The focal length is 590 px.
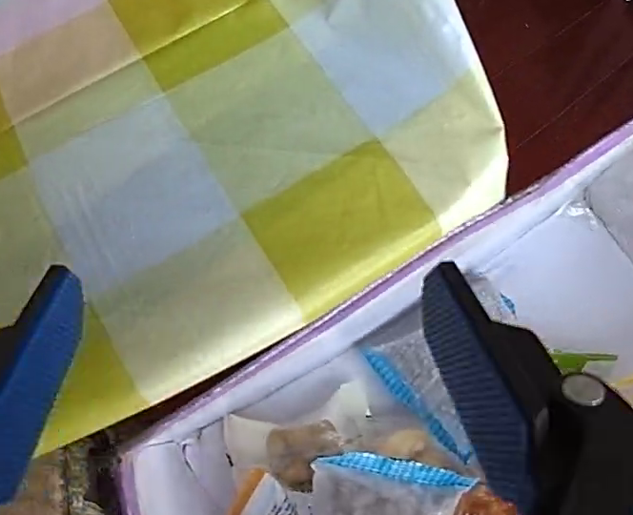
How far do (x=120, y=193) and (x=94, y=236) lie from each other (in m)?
0.02

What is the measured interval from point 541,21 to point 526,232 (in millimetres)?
814

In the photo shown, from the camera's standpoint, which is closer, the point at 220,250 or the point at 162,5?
the point at 220,250

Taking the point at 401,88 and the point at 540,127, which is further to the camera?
the point at 540,127

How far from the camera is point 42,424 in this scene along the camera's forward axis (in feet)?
0.30

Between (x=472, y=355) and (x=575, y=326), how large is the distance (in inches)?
10.66

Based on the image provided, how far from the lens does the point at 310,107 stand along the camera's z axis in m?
0.21

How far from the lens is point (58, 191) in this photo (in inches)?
7.52

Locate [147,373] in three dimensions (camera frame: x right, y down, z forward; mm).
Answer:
(-52, 38, 178)

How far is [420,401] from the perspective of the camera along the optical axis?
0.29 meters

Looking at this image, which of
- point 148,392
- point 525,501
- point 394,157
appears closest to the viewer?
point 525,501

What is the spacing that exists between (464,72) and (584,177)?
0.12 metres

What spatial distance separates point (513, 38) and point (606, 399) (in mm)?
1024

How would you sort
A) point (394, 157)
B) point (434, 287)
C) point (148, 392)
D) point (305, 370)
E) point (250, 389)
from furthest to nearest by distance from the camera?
point (305, 370)
point (250, 389)
point (394, 157)
point (148, 392)
point (434, 287)

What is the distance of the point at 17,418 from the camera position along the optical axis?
0.265ft

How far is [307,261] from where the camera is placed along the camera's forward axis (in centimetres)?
19.1

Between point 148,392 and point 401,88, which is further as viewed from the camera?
point 401,88

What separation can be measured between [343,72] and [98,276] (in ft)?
0.38

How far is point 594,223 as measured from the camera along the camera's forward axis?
34.9 centimetres

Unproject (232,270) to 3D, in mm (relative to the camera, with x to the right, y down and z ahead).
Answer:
(-27, 4, 188)

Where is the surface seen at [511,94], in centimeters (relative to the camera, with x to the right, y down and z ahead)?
(33.5, -26.0, 92.9)

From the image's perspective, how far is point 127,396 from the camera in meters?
0.18

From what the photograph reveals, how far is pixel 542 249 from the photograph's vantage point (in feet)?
1.13
